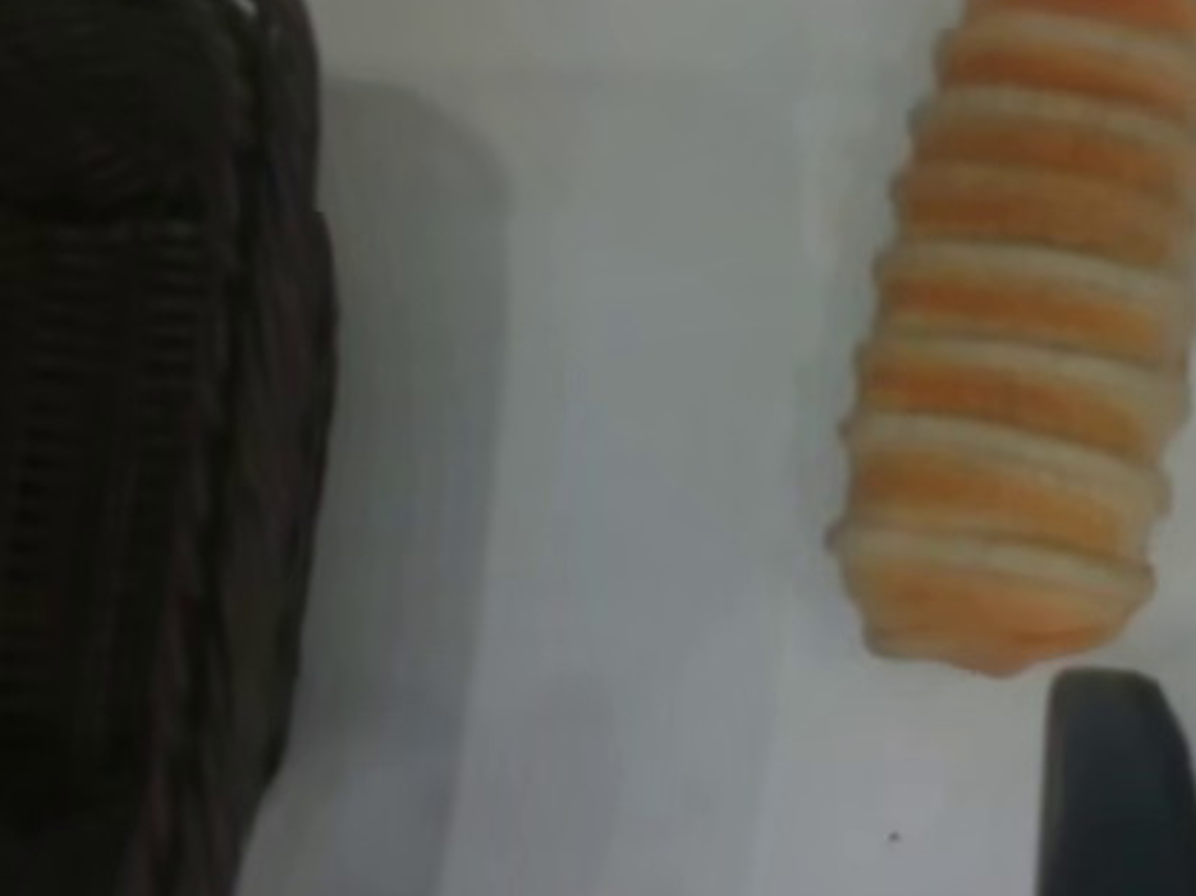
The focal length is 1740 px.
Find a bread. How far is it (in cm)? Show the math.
Position in the image: (1011, 427)
Endpoints: (879, 279), (1191, 337)
Size in the image = √((1191 - 879)² + (337 - 279)²) = 317 px
Physical size ≈ 5.9 cm
Distance = focal length · physical size / size in the image = 1740 · 5.9 / 317 = 32.4 cm
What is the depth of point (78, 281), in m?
0.375
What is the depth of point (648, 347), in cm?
37.0
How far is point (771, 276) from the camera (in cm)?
37.0
